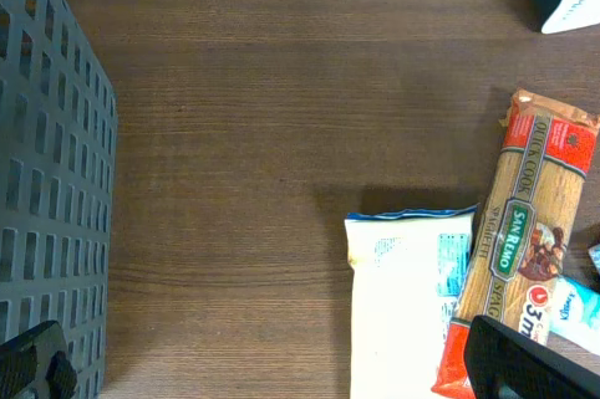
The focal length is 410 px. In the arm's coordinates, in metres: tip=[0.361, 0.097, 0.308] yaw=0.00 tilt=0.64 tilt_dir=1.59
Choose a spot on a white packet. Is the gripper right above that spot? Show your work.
White packet: at (407, 245)
Going straight down, the gripper lands at: (273, 291)
Error right in the image ≈ 0.127 m
Error up in the image ≈ 0.045 m
Image right, in the arm's axes = (cos(yaw), sin(yaw)) = (cos(0.00), sin(0.00)) = (1.000, 0.000)
Image up, in the arm's axes = (-sin(yaw), cos(yaw)) = (0.000, 1.000)
Move = error right · image right + error up · image up = 0.127 · (1.000, 0.000) + 0.045 · (0.000, 1.000) = (0.127, 0.045) m
Goal = tip + move = (0.361, 0.097) + (0.127, 0.045) = (0.488, 0.142) m
Distance to move = √(0.127² + 0.045²) = 0.135 m
Lined up (within 0.02 m)? 0.135 ≥ 0.02, so no
